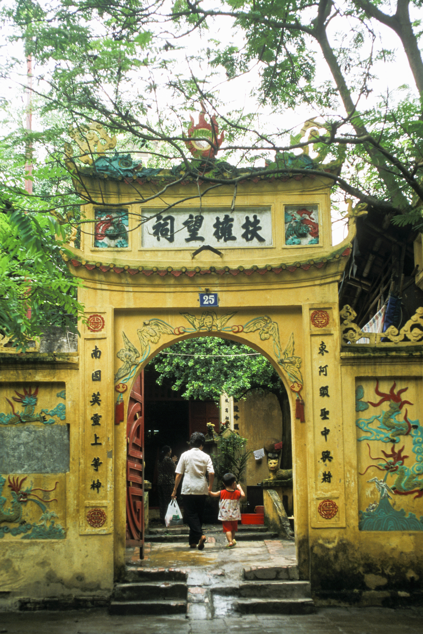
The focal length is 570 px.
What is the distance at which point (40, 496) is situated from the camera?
22.3 ft

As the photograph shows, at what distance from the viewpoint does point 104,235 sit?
7.38 metres

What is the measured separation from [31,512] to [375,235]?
250 inches

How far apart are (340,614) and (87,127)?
5.72 metres

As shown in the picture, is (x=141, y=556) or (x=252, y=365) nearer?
(x=141, y=556)

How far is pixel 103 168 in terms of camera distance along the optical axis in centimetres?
741

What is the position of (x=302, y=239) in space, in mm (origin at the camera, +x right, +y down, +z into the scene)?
(1184, -1014, 7445)

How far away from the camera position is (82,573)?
6.59 meters

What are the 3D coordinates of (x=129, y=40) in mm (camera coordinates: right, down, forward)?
(-725, -2451, 5074)

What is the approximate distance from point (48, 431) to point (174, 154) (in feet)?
15.9

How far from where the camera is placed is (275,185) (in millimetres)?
7508

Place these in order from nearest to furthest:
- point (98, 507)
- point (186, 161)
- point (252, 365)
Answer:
1. point (186, 161)
2. point (98, 507)
3. point (252, 365)

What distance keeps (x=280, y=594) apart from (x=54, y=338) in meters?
4.67

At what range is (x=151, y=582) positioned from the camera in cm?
670

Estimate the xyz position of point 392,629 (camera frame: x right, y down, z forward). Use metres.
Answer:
(1.76, 3.04, 5.56)

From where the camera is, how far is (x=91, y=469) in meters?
6.84

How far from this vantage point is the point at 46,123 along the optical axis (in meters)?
10.4

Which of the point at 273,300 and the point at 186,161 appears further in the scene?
the point at 273,300

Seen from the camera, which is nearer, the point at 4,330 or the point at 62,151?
the point at 4,330

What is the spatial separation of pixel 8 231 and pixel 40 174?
2.11 ft

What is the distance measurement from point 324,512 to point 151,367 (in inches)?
387

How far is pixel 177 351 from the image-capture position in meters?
14.8

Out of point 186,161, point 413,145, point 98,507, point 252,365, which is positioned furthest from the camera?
point 252,365
